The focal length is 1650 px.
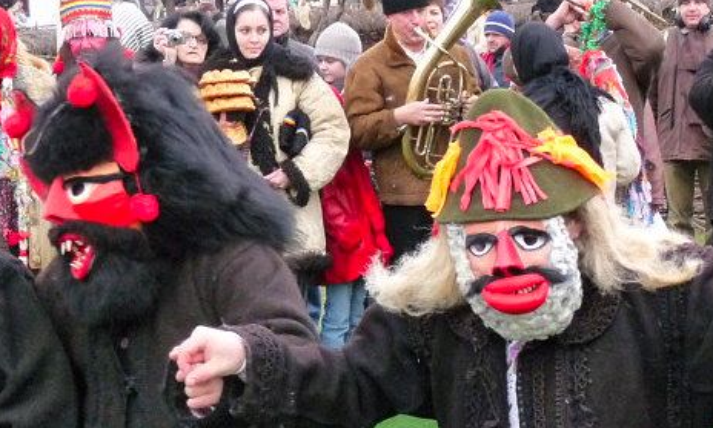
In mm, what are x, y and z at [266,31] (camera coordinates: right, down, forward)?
(-443, -906, 8274)

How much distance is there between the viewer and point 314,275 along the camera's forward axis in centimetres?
853

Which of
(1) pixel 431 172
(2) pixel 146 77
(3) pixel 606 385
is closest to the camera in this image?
(3) pixel 606 385

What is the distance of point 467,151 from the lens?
136 inches

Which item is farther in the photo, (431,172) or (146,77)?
(431,172)

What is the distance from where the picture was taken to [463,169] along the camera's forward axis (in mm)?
3446

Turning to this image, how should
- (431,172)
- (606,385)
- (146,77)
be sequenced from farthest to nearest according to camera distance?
(431,172)
(146,77)
(606,385)

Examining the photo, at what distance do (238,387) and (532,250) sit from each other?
66cm

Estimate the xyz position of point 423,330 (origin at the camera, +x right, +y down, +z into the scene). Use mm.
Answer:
(145, 253, 3561)

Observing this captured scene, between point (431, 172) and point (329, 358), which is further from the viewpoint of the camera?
point (431, 172)

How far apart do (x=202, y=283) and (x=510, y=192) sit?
85cm

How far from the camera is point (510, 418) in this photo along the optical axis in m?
3.40

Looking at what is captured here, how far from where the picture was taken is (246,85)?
8049 mm

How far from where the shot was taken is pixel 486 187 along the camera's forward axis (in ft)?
11.1

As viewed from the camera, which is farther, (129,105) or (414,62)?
(414,62)

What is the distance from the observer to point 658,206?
8.43 metres

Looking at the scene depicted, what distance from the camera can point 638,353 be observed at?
131 inches

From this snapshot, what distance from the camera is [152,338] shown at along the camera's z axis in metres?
3.81

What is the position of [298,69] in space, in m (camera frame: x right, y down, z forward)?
(-0.29, -0.72, 8.33)

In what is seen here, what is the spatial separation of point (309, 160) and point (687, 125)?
2.14m

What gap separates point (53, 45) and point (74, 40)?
13972 mm

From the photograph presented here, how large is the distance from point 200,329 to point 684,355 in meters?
0.98

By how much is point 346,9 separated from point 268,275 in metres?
12.6
